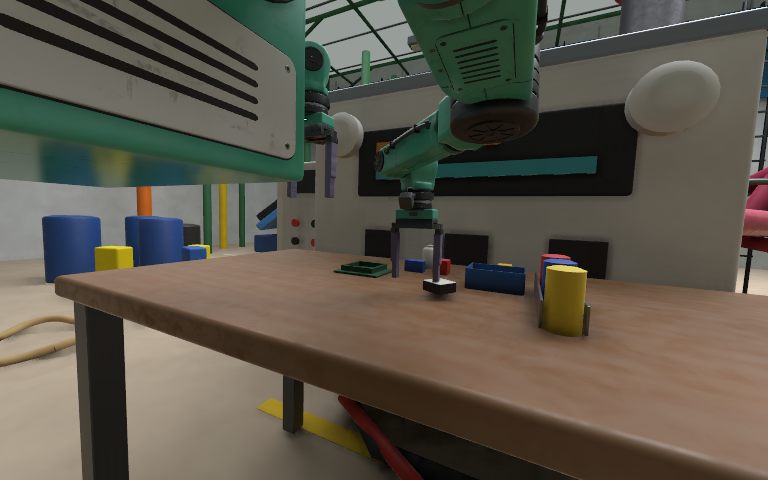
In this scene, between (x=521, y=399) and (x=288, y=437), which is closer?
(x=521, y=399)

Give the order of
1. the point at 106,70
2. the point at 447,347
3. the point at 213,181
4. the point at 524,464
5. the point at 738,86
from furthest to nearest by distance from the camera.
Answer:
the point at 524,464
the point at 738,86
the point at 447,347
the point at 213,181
the point at 106,70

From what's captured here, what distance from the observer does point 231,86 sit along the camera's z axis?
13.3 cm

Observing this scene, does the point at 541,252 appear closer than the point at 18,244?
Yes

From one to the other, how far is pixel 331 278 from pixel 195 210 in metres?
9.249

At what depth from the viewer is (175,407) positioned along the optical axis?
1.508 metres

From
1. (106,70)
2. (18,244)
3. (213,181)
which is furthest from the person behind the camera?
(18,244)

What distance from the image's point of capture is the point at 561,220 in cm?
96.1

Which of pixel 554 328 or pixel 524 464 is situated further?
pixel 524 464

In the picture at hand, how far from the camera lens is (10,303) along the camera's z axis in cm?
302.4

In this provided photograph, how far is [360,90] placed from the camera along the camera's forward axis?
125.9 cm

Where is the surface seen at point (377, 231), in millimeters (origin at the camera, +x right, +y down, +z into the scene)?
(-28, -36, 1244)

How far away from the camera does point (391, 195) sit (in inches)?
47.90

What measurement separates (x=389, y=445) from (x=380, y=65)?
11.991m

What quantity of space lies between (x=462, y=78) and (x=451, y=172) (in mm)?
876

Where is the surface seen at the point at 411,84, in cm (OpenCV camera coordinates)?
(10.9, -61.7, 115.8)

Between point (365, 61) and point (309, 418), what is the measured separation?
21.020 ft

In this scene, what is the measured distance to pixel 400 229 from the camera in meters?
1.213

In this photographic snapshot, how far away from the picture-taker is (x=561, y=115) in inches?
36.86

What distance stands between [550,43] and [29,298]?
1296.9 centimetres

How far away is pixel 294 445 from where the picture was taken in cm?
128.5

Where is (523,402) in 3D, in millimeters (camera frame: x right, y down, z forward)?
(126, 147, 264)

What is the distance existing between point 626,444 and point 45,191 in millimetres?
8822
